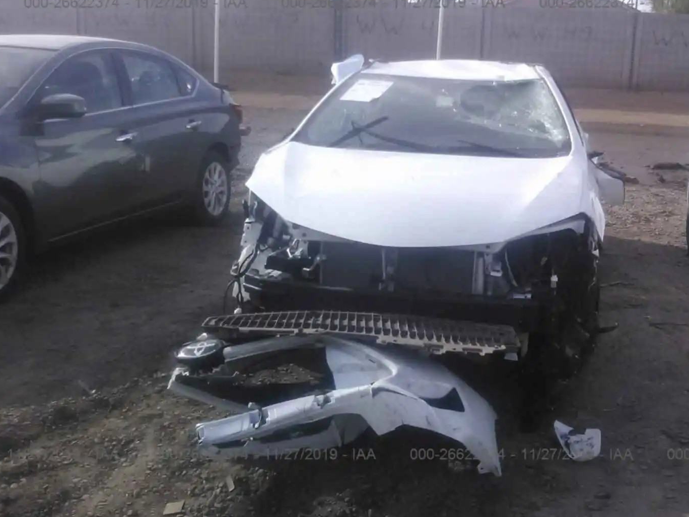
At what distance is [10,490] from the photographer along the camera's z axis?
11.7ft

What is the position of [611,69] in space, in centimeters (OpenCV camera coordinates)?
(724, -512, 2397)

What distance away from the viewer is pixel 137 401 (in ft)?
14.3

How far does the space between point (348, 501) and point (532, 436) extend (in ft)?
3.36

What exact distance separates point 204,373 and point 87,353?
145 cm

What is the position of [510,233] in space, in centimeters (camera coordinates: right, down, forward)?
(72, -11, 386)

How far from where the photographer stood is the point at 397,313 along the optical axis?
392 cm

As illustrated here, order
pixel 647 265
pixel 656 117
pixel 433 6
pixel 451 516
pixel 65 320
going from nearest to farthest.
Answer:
pixel 451 516, pixel 65 320, pixel 647 265, pixel 656 117, pixel 433 6

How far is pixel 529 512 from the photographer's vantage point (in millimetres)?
3425

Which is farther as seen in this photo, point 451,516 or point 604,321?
point 604,321

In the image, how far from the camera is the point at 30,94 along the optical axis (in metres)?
5.91

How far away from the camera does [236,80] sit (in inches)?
956

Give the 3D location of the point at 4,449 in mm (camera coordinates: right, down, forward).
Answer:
(-1434, 809, 3877)

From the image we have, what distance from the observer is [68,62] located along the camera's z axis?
20.7 feet

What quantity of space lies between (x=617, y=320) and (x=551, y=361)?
72.6 inches

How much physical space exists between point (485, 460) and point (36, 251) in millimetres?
3635

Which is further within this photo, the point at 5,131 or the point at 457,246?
the point at 5,131

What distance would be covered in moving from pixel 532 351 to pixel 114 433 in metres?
1.89

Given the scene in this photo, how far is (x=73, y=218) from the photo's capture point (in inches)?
243

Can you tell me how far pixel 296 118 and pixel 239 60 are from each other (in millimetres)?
9392

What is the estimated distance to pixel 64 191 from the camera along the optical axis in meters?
6.05

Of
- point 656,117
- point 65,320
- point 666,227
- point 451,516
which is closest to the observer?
point 451,516

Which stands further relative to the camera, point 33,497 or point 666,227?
point 666,227
